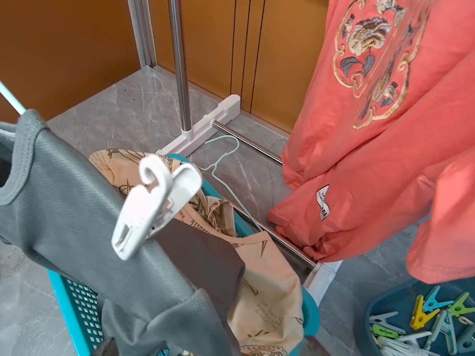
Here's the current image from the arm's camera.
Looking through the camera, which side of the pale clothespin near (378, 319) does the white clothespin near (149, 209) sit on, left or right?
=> left
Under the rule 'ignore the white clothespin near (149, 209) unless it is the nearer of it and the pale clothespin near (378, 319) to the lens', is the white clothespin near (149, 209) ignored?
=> no
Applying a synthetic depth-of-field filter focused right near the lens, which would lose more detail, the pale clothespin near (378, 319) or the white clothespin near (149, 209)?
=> the pale clothespin
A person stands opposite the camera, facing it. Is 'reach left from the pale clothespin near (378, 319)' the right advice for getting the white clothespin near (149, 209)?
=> no
